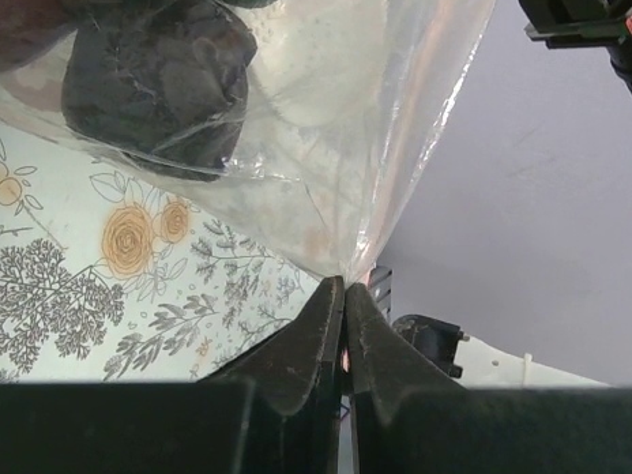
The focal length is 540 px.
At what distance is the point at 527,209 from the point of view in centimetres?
72.7

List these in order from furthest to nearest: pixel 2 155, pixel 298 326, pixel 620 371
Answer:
1. pixel 620 371
2. pixel 2 155
3. pixel 298 326

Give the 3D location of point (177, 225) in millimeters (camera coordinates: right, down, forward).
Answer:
(-87, -7, 343)

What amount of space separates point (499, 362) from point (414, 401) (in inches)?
18.83

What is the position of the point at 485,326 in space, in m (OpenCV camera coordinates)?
(0.252, 0.132, 0.779)

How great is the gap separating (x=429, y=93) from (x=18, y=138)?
17.9cm

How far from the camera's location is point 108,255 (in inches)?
11.46

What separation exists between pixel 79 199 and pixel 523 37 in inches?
24.69

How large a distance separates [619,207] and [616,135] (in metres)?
0.10

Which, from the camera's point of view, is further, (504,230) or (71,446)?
(504,230)

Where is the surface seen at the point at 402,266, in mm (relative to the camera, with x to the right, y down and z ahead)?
(132, 44, 810)

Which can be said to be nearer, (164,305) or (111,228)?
(111,228)

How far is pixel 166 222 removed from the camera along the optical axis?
33.2cm

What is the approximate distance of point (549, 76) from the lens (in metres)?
0.69

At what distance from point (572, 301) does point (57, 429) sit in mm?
790

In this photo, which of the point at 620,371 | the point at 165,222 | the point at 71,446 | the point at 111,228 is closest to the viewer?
the point at 71,446

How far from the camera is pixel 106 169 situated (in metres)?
0.29

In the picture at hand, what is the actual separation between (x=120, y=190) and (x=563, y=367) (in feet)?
2.23

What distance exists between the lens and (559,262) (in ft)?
2.37

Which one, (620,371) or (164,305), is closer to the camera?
(164,305)

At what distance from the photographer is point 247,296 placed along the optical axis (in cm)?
43.2

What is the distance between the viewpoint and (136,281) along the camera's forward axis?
0.31 metres

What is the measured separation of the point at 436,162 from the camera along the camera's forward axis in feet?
2.50
